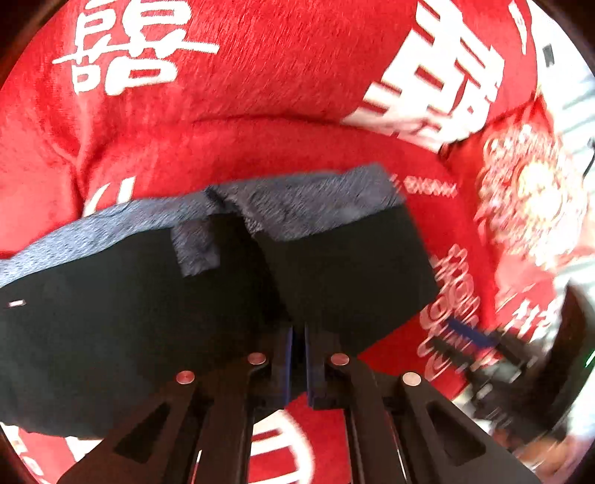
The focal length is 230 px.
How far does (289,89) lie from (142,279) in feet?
0.714

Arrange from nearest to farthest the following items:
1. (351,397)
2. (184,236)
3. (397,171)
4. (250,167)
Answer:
(351,397) → (184,236) → (250,167) → (397,171)

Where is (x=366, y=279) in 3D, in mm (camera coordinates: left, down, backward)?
(-52, 20, -173)

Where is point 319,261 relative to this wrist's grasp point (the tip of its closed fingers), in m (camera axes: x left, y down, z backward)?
(-0.015, -0.029, -0.035)

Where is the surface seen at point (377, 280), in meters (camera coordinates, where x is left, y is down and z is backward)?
(-0.063, 0.022, -0.176)

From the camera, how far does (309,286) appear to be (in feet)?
0.513

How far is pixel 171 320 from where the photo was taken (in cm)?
13.5

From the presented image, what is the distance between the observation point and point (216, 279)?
159mm

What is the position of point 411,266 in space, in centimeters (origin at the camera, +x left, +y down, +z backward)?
(-10.4, 1.2, -19.5)

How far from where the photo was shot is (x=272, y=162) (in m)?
0.241

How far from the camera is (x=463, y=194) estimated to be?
0.388 m

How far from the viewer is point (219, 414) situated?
4.9 cm

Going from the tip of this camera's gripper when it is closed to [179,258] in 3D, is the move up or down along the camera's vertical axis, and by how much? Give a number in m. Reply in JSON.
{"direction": "up", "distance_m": 0.031}

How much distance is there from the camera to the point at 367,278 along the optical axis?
0.568ft

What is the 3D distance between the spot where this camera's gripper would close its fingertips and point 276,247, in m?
0.051

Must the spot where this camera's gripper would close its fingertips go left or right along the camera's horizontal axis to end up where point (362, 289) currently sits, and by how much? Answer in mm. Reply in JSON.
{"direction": "right", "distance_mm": 48}

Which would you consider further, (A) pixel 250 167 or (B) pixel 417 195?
(B) pixel 417 195

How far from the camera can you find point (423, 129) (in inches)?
12.65

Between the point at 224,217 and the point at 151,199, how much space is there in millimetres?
70

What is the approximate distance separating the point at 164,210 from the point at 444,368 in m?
0.382

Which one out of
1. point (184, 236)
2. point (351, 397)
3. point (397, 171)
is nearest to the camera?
point (351, 397)

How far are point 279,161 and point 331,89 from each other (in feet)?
0.334

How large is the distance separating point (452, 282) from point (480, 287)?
111mm

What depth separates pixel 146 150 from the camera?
0.195 metres

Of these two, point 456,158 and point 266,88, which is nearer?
point 266,88

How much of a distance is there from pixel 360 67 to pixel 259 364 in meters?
0.270
